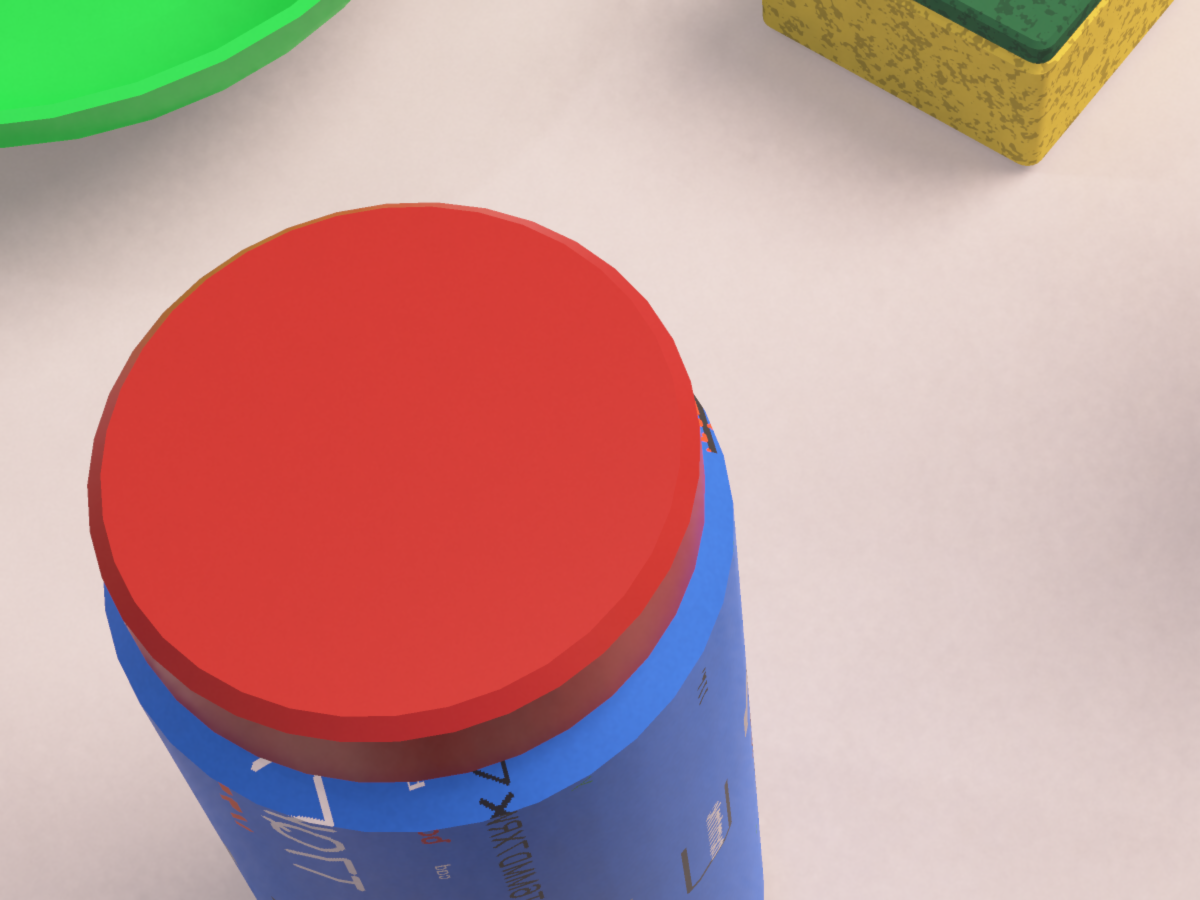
Please tell me whether the point at [883, 53] or the jar at [432, 570] is farther from the camera. Format: JSON
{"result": "point at [883, 53]"}
Please tell me whether the point at [435, 822] or the point at [1199, 817] is farther from the camera. Format: JSON
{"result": "point at [1199, 817]"}
Please tell me whether the point at [159, 444] or the point at [716, 811] is farther from the camera. Format: JSON
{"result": "point at [716, 811]"}
Please tell me whether the point at [801, 163] or the point at [337, 628] is farther from the camera. Format: JSON
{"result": "point at [801, 163]"}
